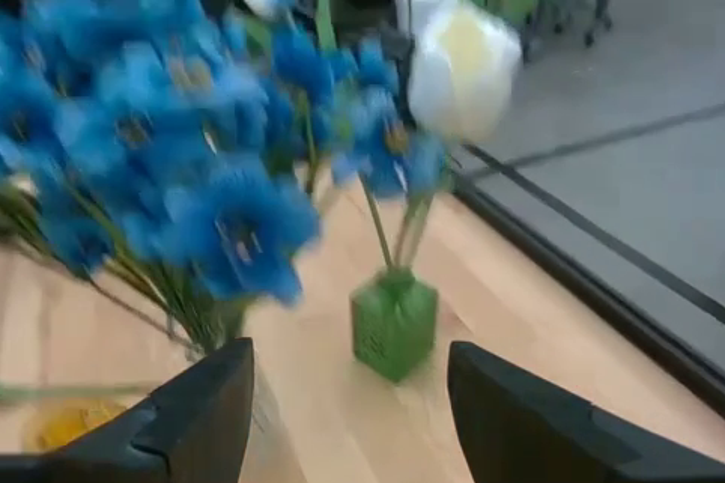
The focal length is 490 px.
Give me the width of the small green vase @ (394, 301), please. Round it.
Measured across, the small green vase @ (394, 301) comes to 7 cm.
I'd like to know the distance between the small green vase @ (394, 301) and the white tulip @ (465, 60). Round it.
The distance separating the small green vase @ (394, 301) and the white tulip @ (465, 60) is roughly 24 cm.
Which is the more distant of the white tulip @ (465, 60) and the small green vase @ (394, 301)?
Of the white tulip @ (465, 60) and the small green vase @ (394, 301), the one sitting further away is the small green vase.
